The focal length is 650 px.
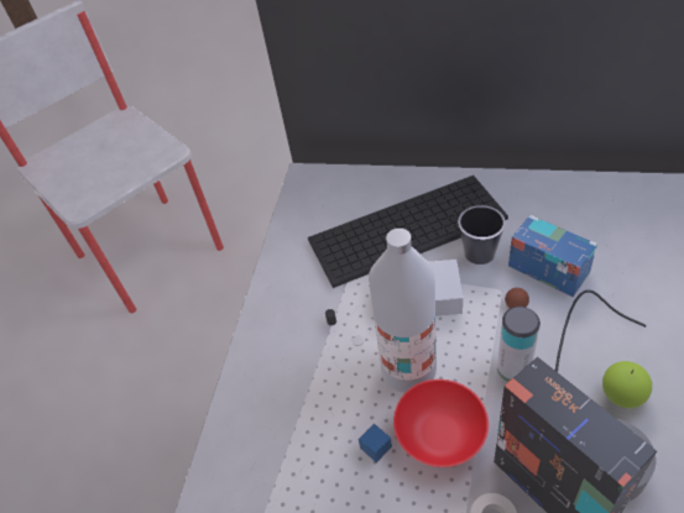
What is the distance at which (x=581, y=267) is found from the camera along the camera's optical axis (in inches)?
40.91

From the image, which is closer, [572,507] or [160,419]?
[572,507]

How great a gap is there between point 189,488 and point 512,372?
1.653ft

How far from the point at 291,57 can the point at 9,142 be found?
1.241 metres

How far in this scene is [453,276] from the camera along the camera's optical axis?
3.578 ft

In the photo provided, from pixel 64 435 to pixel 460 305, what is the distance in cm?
145.3

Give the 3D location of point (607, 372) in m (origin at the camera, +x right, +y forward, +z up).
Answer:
(0.386, 0.940, -0.169)

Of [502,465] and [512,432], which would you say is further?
[502,465]

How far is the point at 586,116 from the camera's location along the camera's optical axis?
123.8 cm

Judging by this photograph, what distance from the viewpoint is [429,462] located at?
90.4 cm

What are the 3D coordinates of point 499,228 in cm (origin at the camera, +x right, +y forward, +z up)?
(27.5, 113.5, 5.0)

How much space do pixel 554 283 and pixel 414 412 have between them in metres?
0.337

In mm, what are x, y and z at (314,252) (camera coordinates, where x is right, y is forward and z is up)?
(-51, 1214, 7)

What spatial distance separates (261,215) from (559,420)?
6.235ft

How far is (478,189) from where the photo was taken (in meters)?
1.261

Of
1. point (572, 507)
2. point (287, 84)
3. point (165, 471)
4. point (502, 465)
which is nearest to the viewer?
point (572, 507)

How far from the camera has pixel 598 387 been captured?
978 mm

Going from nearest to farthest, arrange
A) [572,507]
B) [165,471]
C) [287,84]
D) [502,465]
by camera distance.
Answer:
[572,507], [502,465], [287,84], [165,471]

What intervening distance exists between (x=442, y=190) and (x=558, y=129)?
0.858 feet

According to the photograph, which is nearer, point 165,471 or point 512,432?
point 512,432

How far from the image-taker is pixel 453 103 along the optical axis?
4.155 ft

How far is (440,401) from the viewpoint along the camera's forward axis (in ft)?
3.217

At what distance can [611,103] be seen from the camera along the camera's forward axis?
1.206 meters
